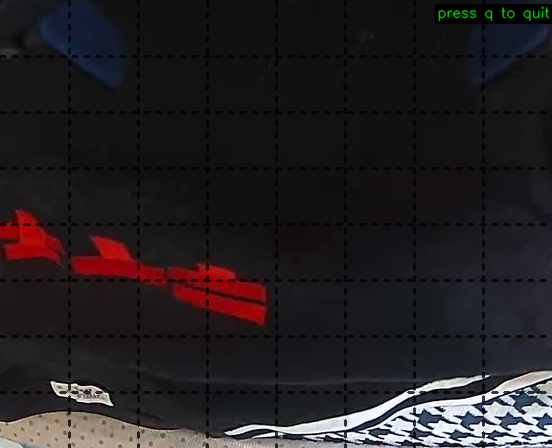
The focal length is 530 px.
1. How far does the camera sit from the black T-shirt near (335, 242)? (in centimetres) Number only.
19.7
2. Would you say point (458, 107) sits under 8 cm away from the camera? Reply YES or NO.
NO
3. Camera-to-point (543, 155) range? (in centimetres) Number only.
16.5
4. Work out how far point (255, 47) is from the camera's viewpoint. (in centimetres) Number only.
16.6
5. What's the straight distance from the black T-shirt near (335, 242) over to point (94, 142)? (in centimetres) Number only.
9.9
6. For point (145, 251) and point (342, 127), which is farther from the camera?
point (145, 251)
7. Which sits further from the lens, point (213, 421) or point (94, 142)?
point (213, 421)
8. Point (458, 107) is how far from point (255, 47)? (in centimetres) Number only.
7.0
